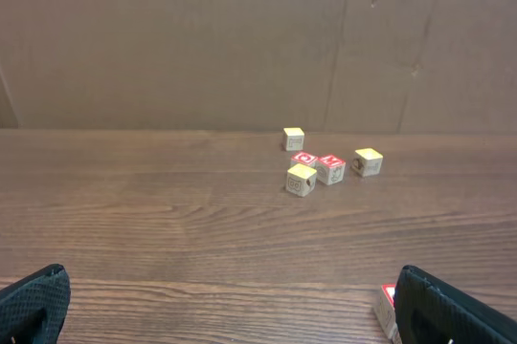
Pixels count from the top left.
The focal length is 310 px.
* **the pale block at <329, 163> offset left or right:** right: 6 in
* **the pale block at <329, 163> range from camera:** 17 in
